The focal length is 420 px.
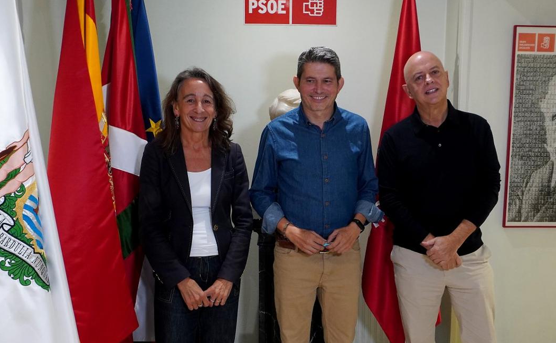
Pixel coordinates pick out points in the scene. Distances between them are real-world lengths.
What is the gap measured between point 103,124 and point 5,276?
81cm

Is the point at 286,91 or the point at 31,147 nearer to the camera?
the point at 31,147

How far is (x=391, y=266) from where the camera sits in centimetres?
227

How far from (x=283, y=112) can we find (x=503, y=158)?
1277mm

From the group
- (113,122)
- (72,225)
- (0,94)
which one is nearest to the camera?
(0,94)

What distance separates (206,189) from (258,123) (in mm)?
997

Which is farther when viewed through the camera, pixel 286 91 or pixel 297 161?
pixel 286 91

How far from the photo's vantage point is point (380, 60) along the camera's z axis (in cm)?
261

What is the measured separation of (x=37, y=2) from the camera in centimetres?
204

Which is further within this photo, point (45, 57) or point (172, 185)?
point (45, 57)

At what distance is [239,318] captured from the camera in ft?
8.97

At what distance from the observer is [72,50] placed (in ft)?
5.54

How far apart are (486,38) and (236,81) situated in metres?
1.45

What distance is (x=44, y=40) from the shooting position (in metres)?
2.09

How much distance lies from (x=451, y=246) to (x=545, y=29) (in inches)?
55.0

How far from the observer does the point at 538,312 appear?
249cm

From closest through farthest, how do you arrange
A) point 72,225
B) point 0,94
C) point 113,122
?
point 0,94
point 72,225
point 113,122

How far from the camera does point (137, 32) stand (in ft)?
7.22

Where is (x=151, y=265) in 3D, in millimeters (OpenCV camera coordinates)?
(-496, 370, 1678)

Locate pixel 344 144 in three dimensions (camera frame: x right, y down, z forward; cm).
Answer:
(29, -12, 187)

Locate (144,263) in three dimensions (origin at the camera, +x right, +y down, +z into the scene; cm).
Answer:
(-66, 45, 212)

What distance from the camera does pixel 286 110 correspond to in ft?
7.15

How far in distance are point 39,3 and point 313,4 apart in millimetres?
1477
